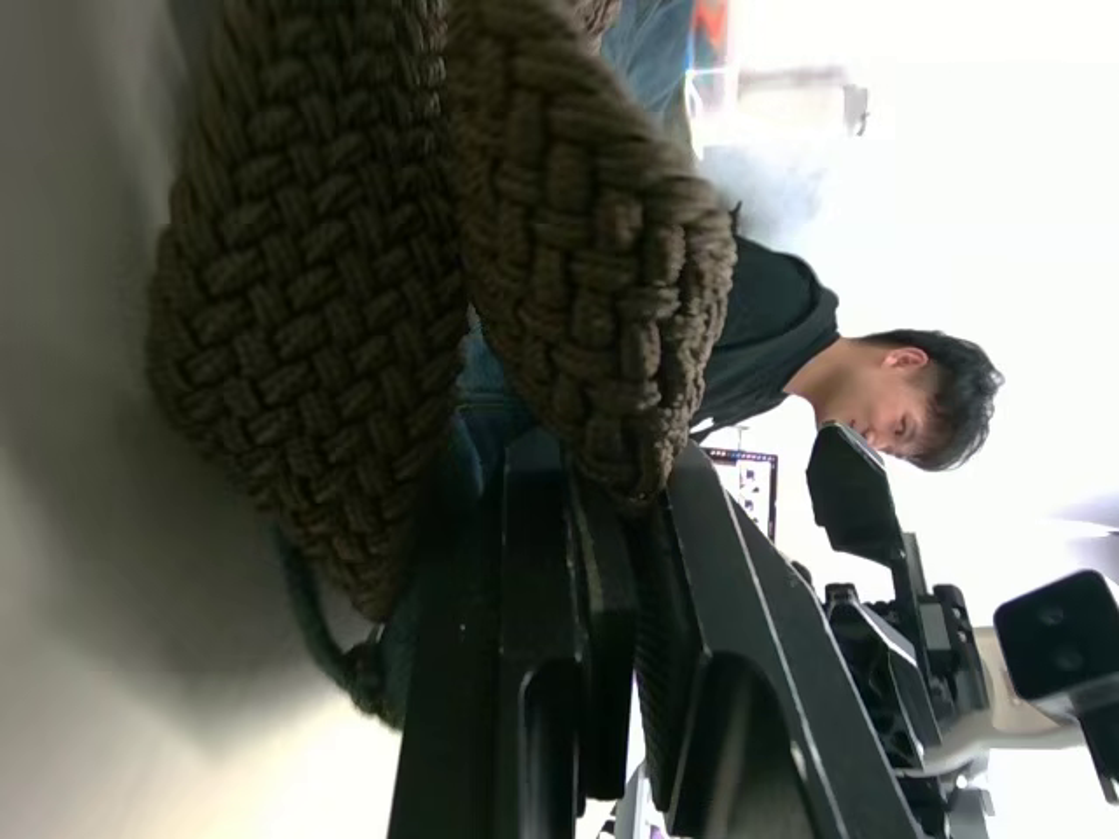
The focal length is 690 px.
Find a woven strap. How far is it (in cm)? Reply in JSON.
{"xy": [600, 245], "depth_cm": 6.0}
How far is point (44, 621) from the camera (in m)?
0.067
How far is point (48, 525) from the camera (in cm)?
6.6
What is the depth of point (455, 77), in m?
0.065
